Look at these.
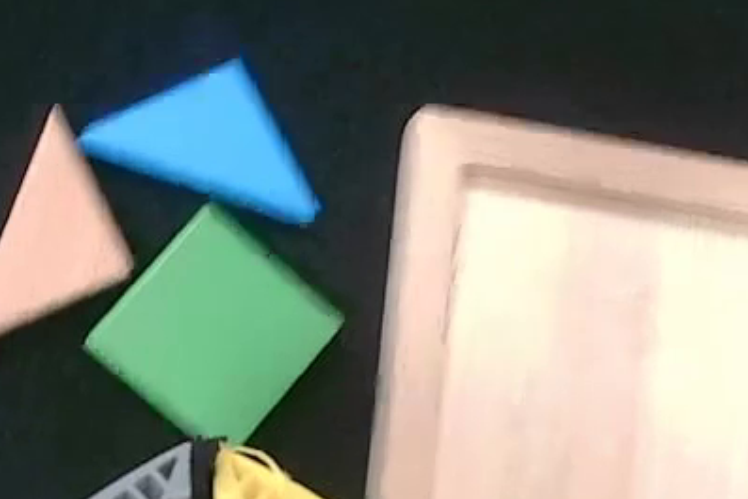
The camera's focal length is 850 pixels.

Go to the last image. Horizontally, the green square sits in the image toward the left.
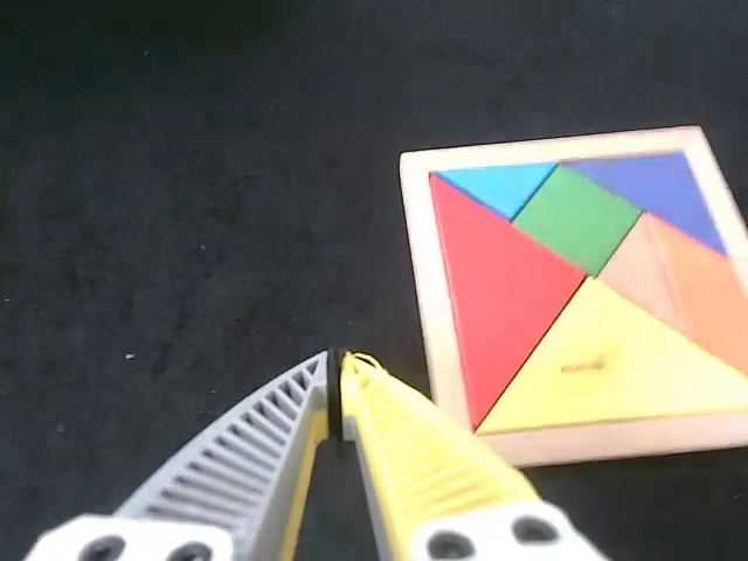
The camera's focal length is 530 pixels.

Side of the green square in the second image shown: right.
